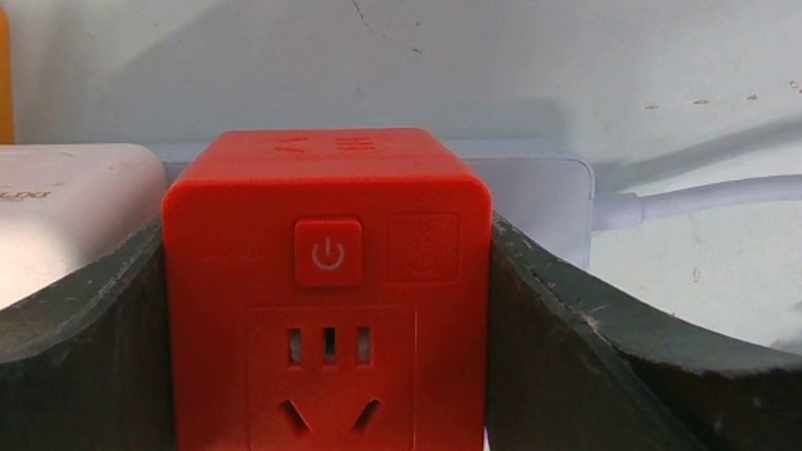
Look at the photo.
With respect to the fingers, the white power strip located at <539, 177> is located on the right.
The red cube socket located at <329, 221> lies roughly four centimetres from the fingertips.
